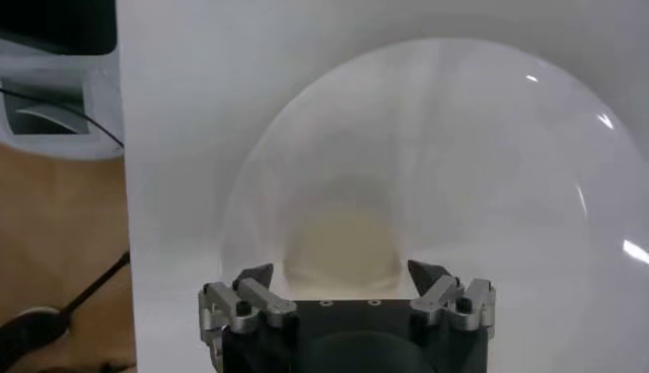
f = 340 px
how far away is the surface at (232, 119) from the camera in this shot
24.2 cm
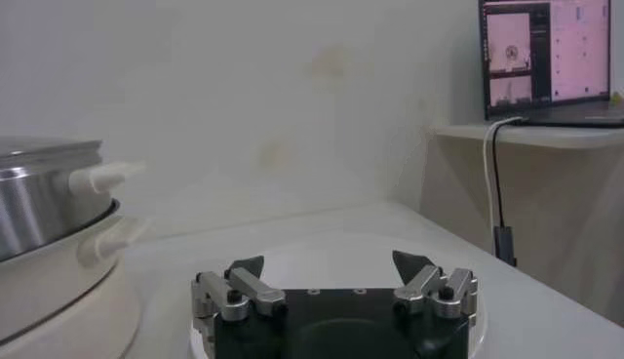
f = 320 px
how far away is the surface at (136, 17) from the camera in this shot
58.4 cm
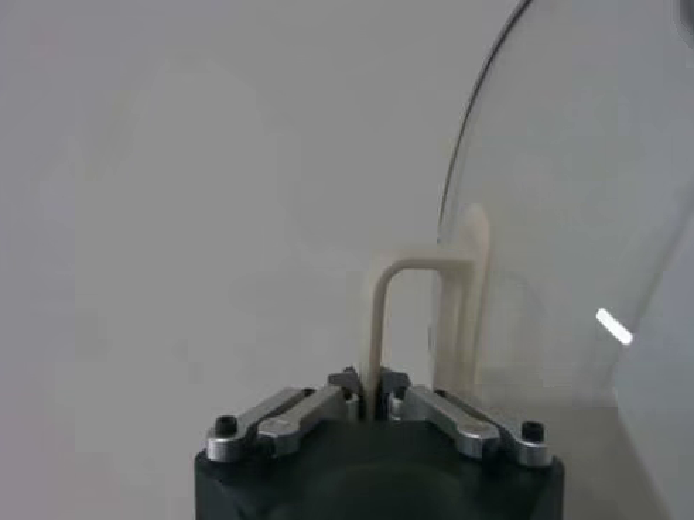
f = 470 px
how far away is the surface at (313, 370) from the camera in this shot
67.6 cm
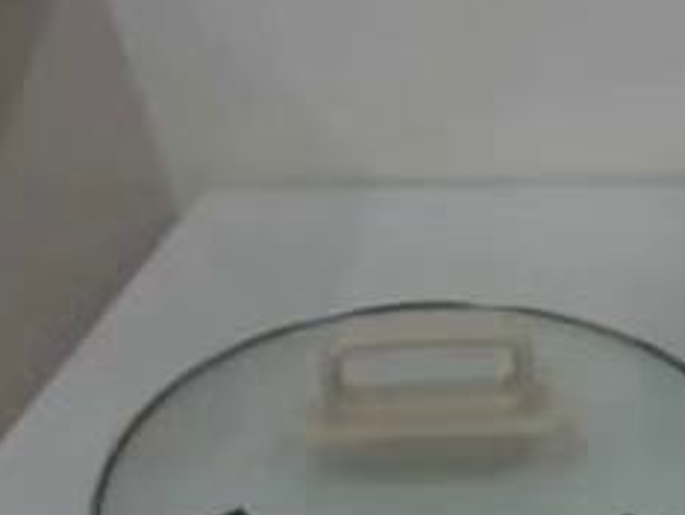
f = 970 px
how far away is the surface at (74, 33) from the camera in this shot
71.6 cm
